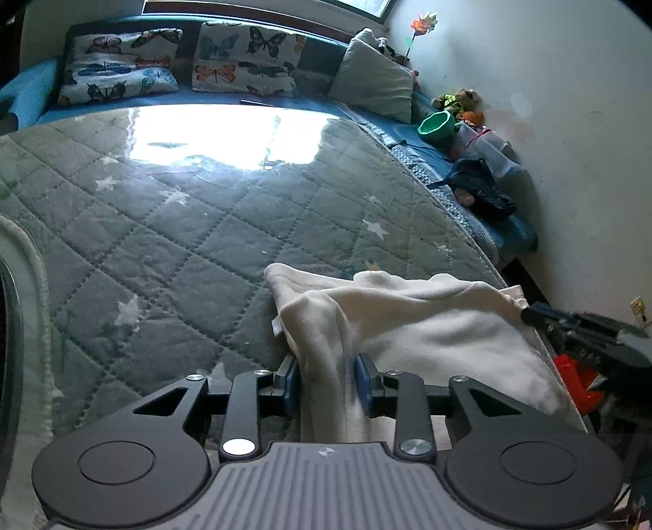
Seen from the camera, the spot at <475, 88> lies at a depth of 161.1 centimetres.
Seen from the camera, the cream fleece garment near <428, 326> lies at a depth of 20.8 centimetres.
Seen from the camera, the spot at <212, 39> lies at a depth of 107.2 centimetres.
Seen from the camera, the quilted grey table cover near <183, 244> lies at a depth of 20.5 centimetres.
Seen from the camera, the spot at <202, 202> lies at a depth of 23.7 centimetres.
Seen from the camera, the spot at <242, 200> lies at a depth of 25.7 centimetres.
